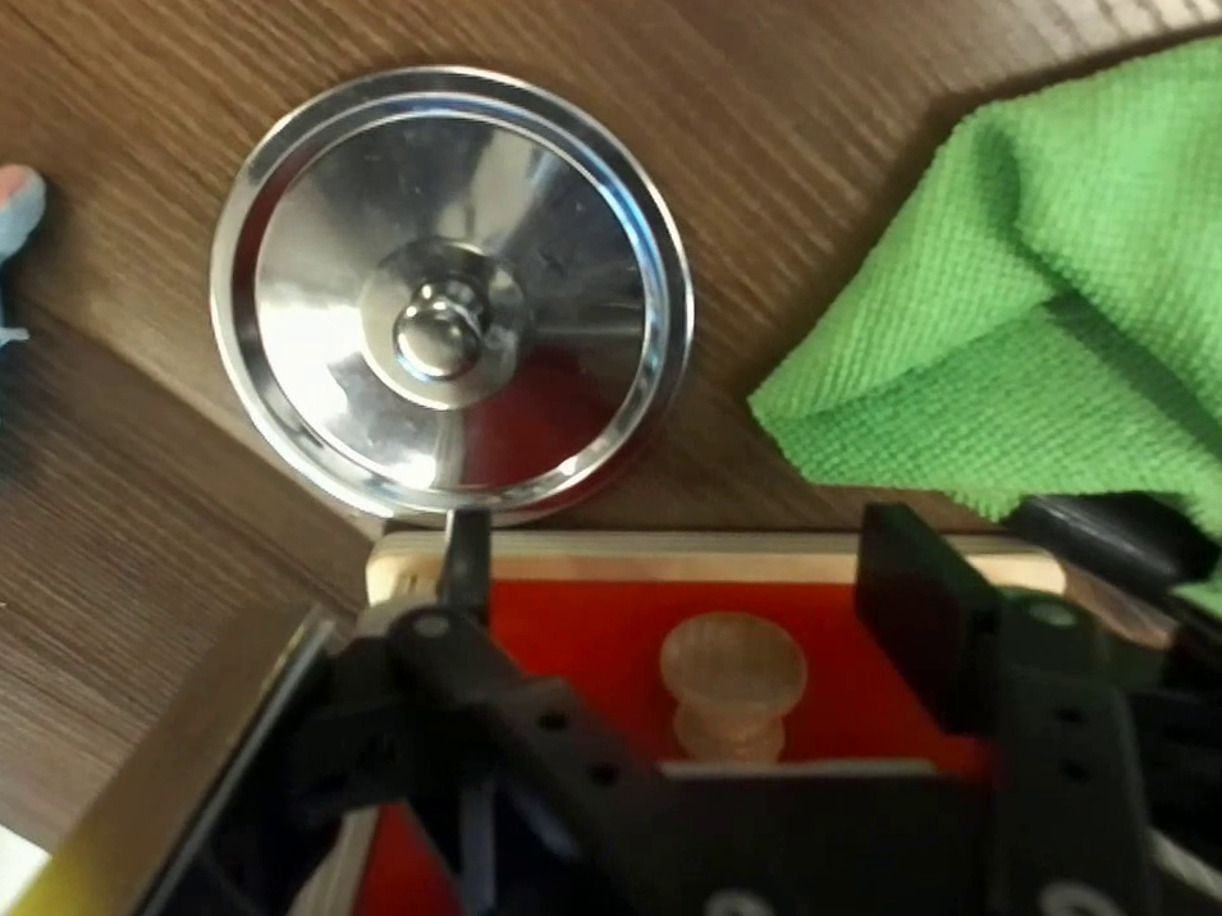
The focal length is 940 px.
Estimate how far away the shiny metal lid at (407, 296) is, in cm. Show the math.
Real size ~ 10.0 cm
Edges: (209, 296), (694, 296)
Size in pixels = 694 - 209 = 485 px
Depth = focal length * real size / size in pixels = 940 * 10.0 / 485 = 19.4 cm
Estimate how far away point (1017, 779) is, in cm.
8.2
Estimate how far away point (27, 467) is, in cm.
22.6
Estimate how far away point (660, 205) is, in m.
0.179
